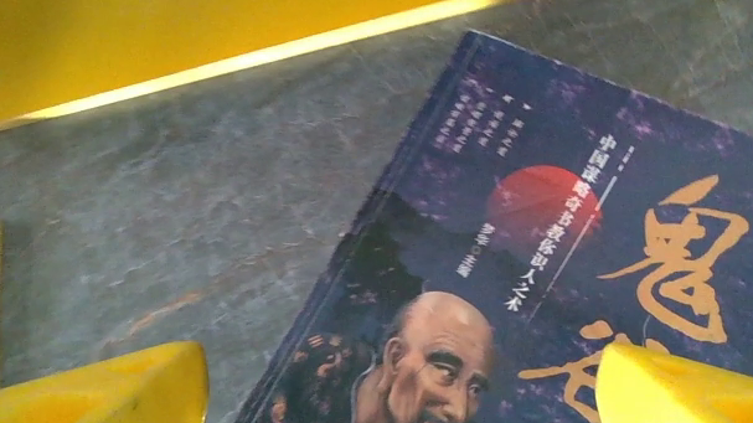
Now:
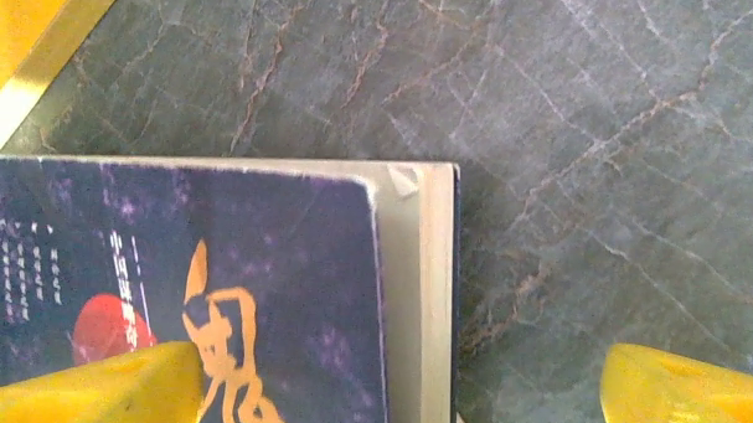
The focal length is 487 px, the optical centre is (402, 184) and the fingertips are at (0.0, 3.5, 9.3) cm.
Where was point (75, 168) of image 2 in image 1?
[597, 83]
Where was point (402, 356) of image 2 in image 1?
out of view
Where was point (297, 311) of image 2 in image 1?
out of view
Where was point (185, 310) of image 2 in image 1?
[654, 208]
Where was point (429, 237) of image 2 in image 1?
out of view
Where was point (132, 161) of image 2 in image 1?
[674, 106]
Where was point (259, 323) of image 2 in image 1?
[744, 240]
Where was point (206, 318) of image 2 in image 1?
[677, 220]
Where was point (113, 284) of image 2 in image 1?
[578, 166]
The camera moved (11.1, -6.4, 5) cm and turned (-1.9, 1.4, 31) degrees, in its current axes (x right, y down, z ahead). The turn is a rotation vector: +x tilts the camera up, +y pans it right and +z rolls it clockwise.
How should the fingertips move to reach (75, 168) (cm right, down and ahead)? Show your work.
Same point in image 1: (597, 83)
Lens distortion: small
Corrected for the turn = (597, 83) rotated by (1.9, -1.4, -31) degrees = (502, -16)
Shift in x = 502 - 75 = 427 px
Pixels from centre = 502 - 402 = 100 px
Depth = (focal length · move right - pixels from centre · move ahead) / shift = (487 · 11.1 - 100 · 5) / 427 = (5405.7 - 500) / 427 = 4905.7 / 427 = 11.5 cm
Right of the camera = (x - centre x) · depth / focal length = (75 - 402) · 11.5 / 487 = -7.7 cm
Down from the camera = (y - centre y) · depth / focal length = (168 - 184) · 11.5 / 487 = -0.4 cm
From the fingertips = (right, down, depth) - fingertips = (-7.7, -0.4, 11.5) - (0.0, 3.5, 9.3) = (-7.7, -3.9, 2.2) cm
If I closed now, would that point be between the fingertips? no
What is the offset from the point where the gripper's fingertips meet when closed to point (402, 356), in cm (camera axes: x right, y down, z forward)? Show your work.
Same point in image 1: out of view, so can't triangulate
Depth ≈ 8.3 cm
Right of the camera = (x - centre x) · depth / focal length = (402 - 402) · 8.3 / 487 = 0.0 cm
Down from the camera = (y - centre y) · depth / focal length = (356 - 184) · 8.3 / 487 = 2.9 cm
From the fingertips = (right, down, depth) - fingertips = (0.0, 2.9, 8.3) - (0.0, 3.5, 9.3) = (0.0, -0.6, -1.0) cm
If I closed now, would that point be between the fingertips? yes
